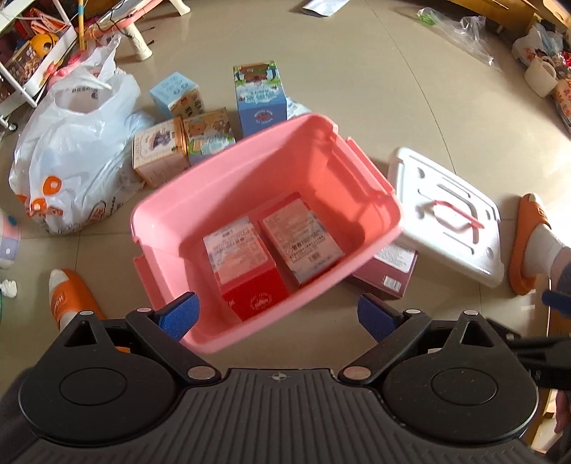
[request] Is point 408,354 located more distant from the camera compared to the white plastic bag near 71,157?
[reply] No.
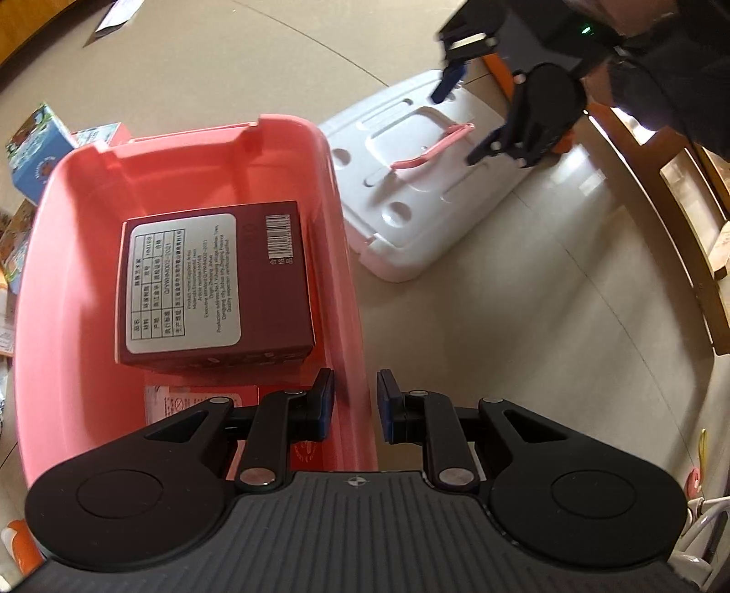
[request] Is the dark red box near 215,283 located more distant from the camera compared to point 536,542?
[reply] Yes.
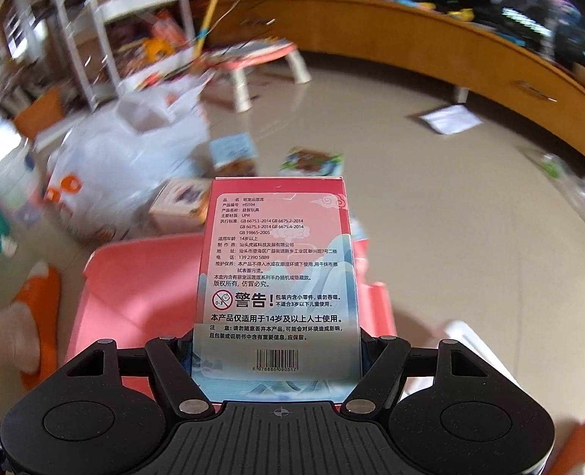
[request] Is point 110,190 located more distant from the camera compared to point 221,240?
[reply] Yes.
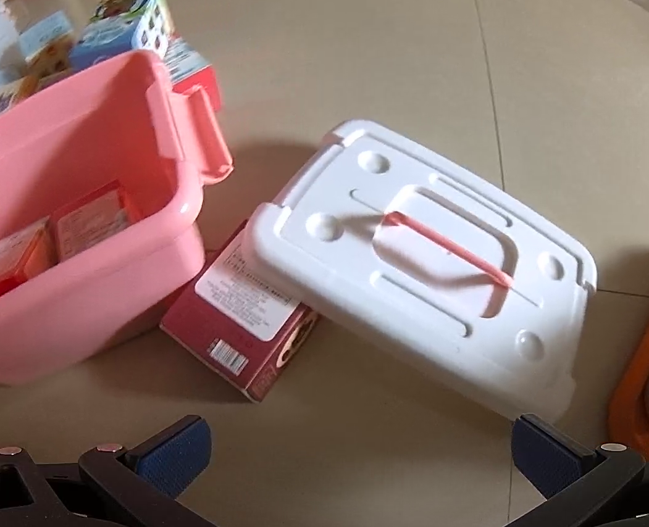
[request] Is the tiled floor near 384,63 located more distant from the camera compared to point 30,114?
[reply] Yes.
